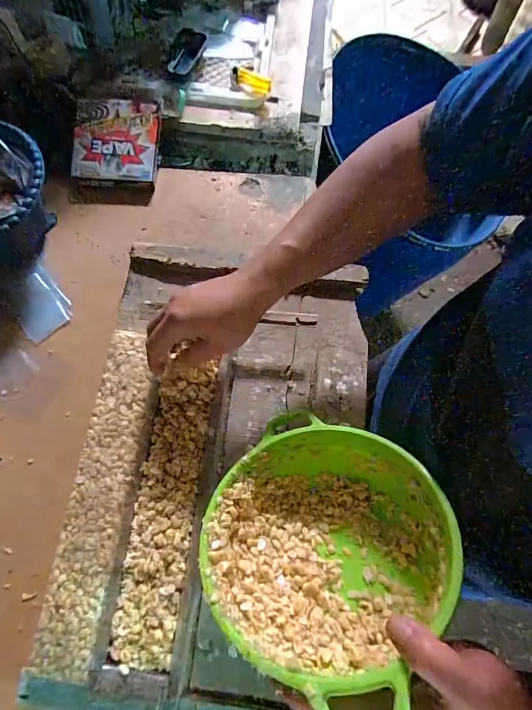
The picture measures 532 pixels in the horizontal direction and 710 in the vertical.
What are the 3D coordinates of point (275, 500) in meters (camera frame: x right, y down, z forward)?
(0.009, 0.163, 0.423)

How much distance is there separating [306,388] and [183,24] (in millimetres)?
732

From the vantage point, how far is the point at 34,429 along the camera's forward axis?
0.494 metres

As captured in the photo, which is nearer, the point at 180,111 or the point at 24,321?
the point at 24,321

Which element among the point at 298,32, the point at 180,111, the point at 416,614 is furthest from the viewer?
the point at 298,32

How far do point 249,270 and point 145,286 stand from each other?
8.82 inches

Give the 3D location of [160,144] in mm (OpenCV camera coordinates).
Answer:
(-184, -358, 661)

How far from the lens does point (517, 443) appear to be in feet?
1.144

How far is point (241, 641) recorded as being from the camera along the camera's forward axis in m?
0.276

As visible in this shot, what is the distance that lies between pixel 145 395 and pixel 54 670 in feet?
0.939

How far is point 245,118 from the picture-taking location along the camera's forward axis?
689 millimetres

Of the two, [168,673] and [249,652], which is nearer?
[249,652]

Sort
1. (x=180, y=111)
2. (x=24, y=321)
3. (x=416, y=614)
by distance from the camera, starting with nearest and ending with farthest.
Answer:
(x=416, y=614) → (x=24, y=321) → (x=180, y=111)

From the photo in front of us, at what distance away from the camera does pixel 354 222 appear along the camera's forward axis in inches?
14.95

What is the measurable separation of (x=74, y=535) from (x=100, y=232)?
1.515 feet

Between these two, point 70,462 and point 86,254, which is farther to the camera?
point 86,254

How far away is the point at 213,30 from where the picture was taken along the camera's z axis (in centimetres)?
78.2

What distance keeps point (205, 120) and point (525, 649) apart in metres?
0.789

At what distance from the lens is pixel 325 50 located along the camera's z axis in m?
0.858

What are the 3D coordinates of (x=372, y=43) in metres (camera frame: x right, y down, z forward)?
(0.241, -0.715, 0.946)

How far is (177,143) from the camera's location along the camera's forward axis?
67.5 cm

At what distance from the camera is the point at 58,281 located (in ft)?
1.887

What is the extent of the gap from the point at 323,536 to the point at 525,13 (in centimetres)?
201.0
